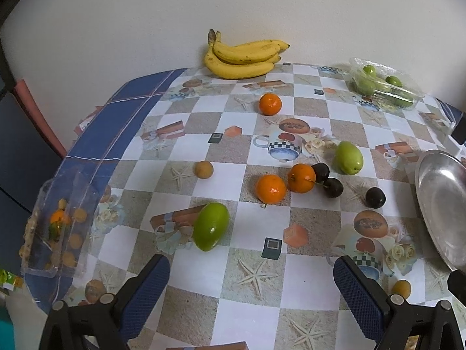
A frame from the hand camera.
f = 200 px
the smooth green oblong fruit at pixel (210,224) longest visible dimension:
2 inches
